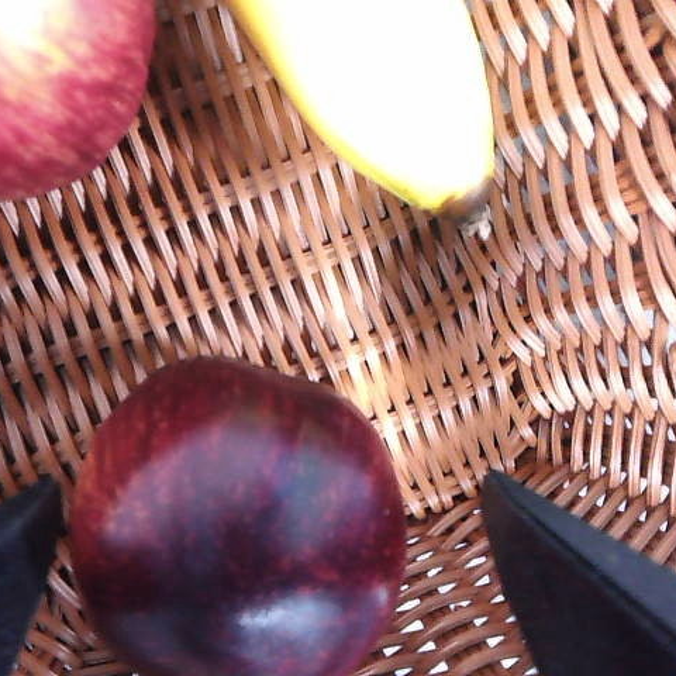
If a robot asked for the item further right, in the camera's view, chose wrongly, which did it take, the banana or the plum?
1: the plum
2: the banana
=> 1: the plum
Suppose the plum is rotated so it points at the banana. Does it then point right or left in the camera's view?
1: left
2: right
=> 2: right
